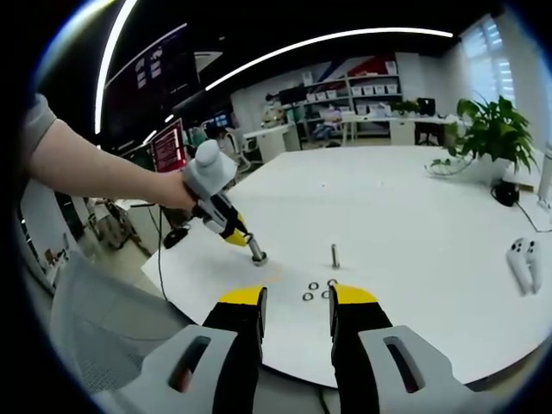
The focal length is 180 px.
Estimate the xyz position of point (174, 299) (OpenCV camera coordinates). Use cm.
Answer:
(-27.7, 22.2, 33.1)

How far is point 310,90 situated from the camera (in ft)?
16.778

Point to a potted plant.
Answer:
(492, 129)

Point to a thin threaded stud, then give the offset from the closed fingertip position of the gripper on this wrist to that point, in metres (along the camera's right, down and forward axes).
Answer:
(335, 255), offset (0.070, 0.034, 0.191)

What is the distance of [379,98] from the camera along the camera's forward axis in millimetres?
4250

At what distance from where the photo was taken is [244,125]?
627.9cm

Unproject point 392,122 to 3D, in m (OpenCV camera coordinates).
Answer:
(1.639, -1.370, 2.389)

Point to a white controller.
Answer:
[522, 259]

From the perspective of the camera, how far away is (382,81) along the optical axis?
3910 mm

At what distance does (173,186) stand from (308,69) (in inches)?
251.83

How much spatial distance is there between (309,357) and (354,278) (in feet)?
0.542

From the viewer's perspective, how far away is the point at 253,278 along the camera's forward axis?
1.180ft

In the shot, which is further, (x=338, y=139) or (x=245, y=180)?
(x=338, y=139)

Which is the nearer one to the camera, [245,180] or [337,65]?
[245,180]

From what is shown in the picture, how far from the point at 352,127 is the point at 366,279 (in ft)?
15.537

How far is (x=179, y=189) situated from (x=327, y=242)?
322 millimetres

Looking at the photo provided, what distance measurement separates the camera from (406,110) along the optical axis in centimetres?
250.9

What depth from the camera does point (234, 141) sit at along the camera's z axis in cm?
252.3

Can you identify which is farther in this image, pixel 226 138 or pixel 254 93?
pixel 254 93

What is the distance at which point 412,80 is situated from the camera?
3398mm
